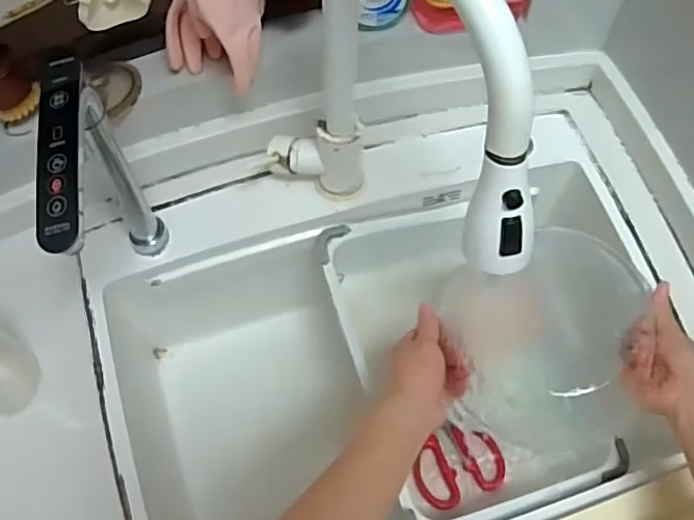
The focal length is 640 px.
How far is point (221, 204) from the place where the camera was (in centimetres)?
69.0

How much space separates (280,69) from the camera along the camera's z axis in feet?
2.185

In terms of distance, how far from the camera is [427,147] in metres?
0.715

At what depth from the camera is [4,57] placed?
52.8 cm

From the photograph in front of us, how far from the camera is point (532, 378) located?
67.3 centimetres

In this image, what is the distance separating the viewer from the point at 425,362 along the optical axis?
1.676ft

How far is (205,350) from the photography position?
2.602 ft
